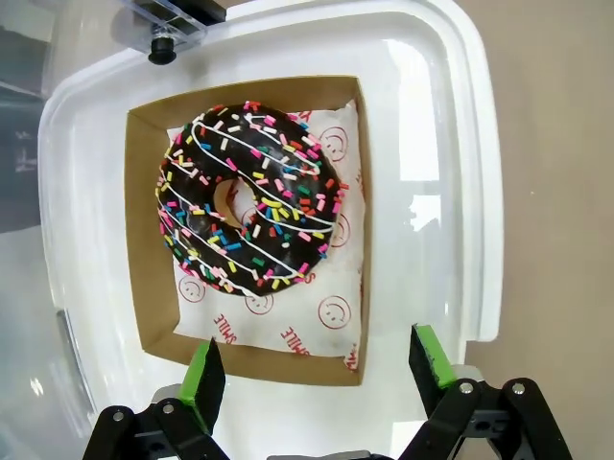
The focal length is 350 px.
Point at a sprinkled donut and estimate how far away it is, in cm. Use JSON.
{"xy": [256, 144], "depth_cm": 14.4}
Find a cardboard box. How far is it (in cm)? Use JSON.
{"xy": [303, 93], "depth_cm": 15.6}
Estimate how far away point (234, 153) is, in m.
0.146
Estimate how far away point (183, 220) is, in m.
0.158
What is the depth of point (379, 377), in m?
0.182
